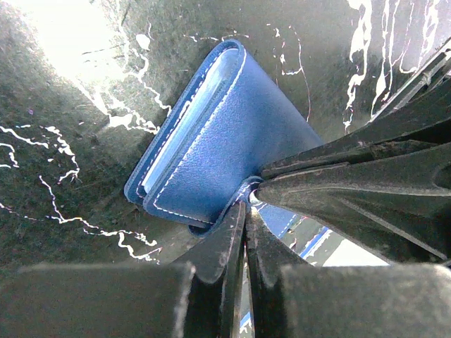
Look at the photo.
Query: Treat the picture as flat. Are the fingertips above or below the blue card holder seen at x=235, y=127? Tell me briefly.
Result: The fingertips appear below the blue card holder seen at x=235, y=127 in the picture.
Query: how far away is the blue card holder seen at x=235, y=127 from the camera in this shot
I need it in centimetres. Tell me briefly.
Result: Close to 13 cm.
